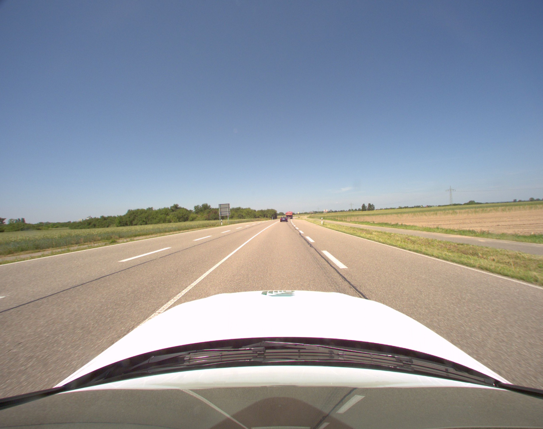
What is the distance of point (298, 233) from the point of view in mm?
17182

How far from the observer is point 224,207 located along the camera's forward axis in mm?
41316

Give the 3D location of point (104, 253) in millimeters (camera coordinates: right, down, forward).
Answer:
(-7517, 1732, 8929)

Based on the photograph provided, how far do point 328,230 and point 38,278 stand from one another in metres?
19.9

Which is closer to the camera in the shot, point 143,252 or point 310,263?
point 310,263

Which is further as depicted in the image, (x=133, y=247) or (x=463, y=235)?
(x=463, y=235)

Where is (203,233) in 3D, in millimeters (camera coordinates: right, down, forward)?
(-6562, 1843, 18645)

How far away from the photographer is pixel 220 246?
10.3 m

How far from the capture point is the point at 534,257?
6.61m

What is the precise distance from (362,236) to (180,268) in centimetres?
1201

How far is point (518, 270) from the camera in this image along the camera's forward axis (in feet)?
17.4

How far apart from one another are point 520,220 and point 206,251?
120 feet

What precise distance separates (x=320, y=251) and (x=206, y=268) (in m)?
4.71

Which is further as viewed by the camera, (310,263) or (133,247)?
(133,247)

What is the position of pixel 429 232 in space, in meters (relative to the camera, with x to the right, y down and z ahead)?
(11.87, 1.45, 15.62)

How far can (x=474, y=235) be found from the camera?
40.9 feet

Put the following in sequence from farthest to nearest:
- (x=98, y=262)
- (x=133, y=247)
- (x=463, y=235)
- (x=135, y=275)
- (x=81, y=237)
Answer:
(x=81, y=237) > (x=463, y=235) > (x=133, y=247) > (x=98, y=262) > (x=135, y=275)

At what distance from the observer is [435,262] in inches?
255

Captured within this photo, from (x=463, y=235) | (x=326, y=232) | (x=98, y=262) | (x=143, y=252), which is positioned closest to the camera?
(x=98, y=262)

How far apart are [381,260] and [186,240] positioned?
1112 cm

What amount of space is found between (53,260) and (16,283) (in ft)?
10.7

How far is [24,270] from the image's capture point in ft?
20.2

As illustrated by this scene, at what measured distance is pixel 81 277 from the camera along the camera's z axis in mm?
5284
